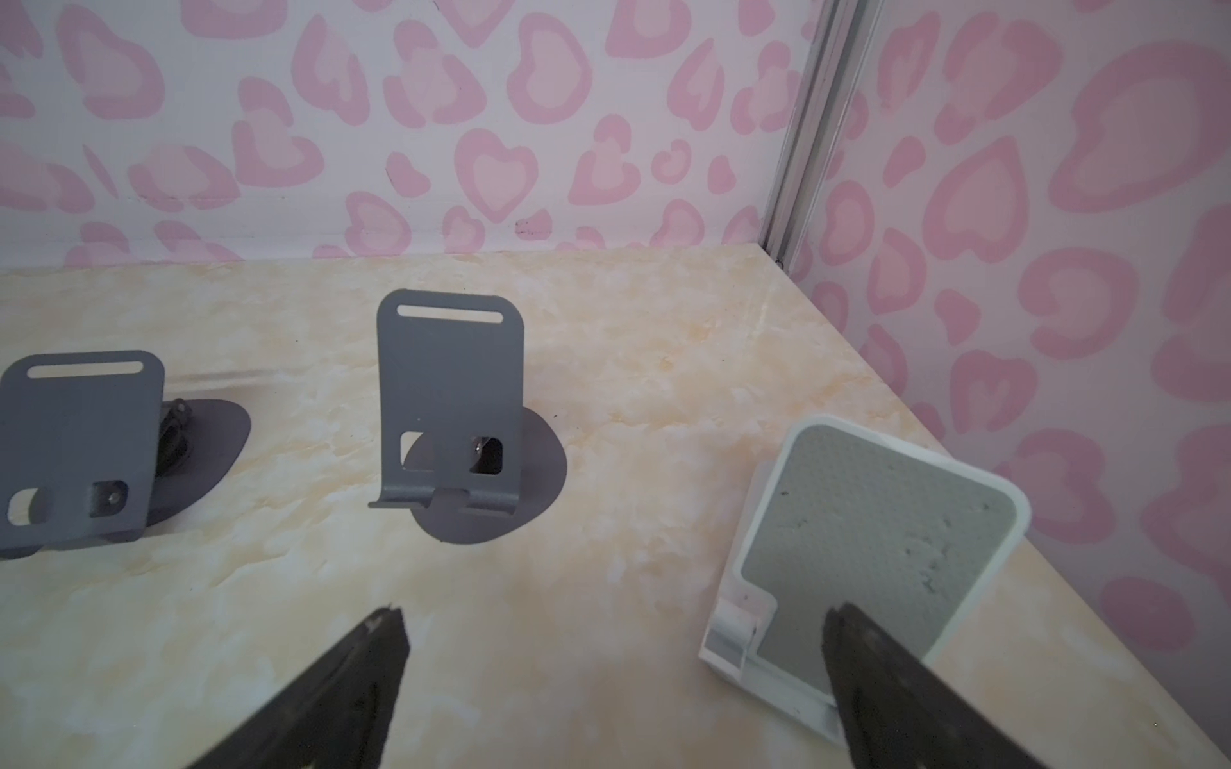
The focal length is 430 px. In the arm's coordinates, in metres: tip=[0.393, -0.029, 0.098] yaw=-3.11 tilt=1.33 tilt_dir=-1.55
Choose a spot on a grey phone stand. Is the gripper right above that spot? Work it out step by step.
Grey phone stand: pixel (472, 430)
Spot straight below the gripper: (597, 743)
Offset right in the picture ~ -0.053 m
Offset up in the picture ~ 0.083 m
Picture right, in the arm's axes = (cos(yaw), sin(yaw)) = (cos(-3.11), sin(-3.11)) = (-1.000, -0.032)
Picture up, in the arm's axes = (-sin(yaw), cos(yaw)) = (0.032, -1.000)
Move = offset right * picture right + offset up * picture up = -0.053 * (-1.000, -0.032) + 0.083 * (0.032, -1.000) = (0.056, -0.081) m
Goal = tip + move = (0.393, -0.029) + (0.056, -0.081) = (0.449, -0.110) m
Distance to move = sqrt(0.056**2 + (-0.081)**2) = 0.098 m
Lined up (within 0.02 m)? 0.098 >= 0.02, so no
